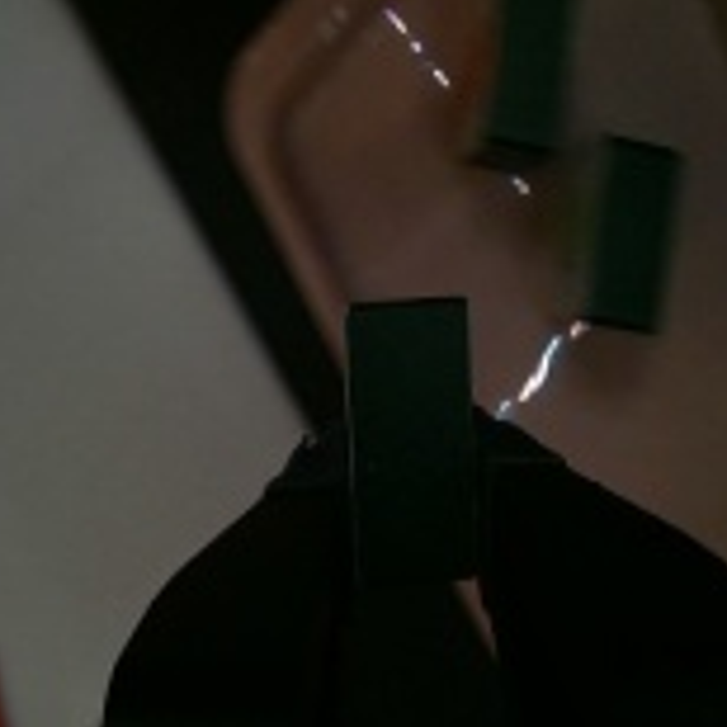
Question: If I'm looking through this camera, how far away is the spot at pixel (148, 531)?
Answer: That's 22.3 centimeters.

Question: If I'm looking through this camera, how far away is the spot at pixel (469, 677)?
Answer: That's 23.5 centimeters.

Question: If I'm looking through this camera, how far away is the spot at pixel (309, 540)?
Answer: That's 9.7 centimeters.

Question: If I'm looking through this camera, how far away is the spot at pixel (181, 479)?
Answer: That's 22.3 centimeters.

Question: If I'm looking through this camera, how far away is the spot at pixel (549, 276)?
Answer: That's 22.7 centimeters.

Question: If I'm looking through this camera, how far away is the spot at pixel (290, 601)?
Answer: That's 8.5 centimeters.

